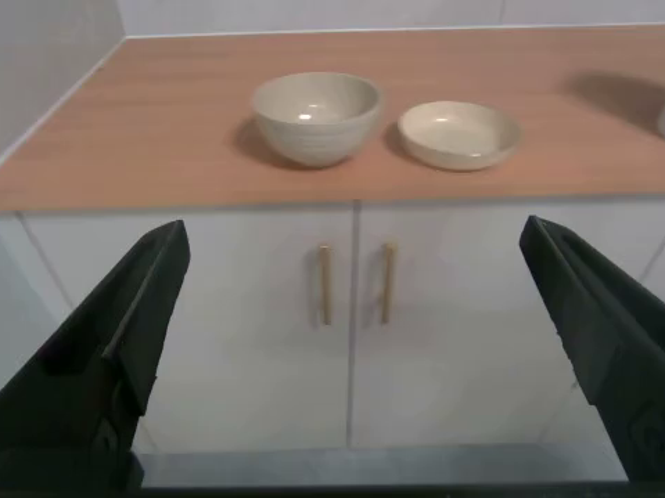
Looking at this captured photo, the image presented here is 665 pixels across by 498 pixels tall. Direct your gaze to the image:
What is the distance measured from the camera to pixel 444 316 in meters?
0.655

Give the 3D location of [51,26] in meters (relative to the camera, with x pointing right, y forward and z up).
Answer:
(-0.394, 0.621, 0.312)

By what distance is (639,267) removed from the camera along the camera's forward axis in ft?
1.960

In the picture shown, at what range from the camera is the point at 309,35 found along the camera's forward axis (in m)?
0.898

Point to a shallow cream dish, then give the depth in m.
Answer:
(460, 134), 0.573 m

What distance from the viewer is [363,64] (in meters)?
0.781

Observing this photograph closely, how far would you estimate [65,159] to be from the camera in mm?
527

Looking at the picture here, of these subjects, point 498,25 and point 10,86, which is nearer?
point 10,86

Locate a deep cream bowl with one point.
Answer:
(315, 116)

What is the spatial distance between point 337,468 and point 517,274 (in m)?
0.666

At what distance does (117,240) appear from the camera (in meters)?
0.533

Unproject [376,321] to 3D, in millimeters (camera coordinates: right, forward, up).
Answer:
(63, 660, -107)

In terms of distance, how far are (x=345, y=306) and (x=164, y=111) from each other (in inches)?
14.88

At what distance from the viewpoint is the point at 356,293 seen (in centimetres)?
61.6

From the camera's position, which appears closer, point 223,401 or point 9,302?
point 9,302

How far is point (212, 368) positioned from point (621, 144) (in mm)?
668

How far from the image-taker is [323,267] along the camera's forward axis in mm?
560

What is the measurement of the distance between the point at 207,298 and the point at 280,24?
0.602 meters
